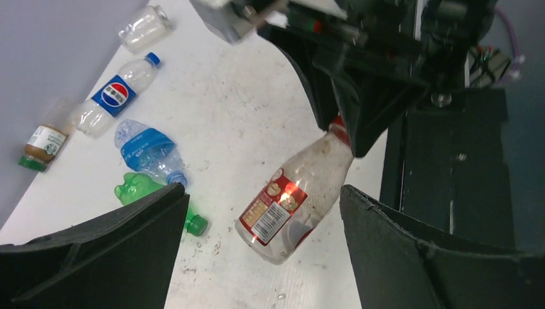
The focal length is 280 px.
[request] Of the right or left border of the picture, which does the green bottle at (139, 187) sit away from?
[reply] right
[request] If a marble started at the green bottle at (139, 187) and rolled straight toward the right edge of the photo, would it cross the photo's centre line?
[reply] yes
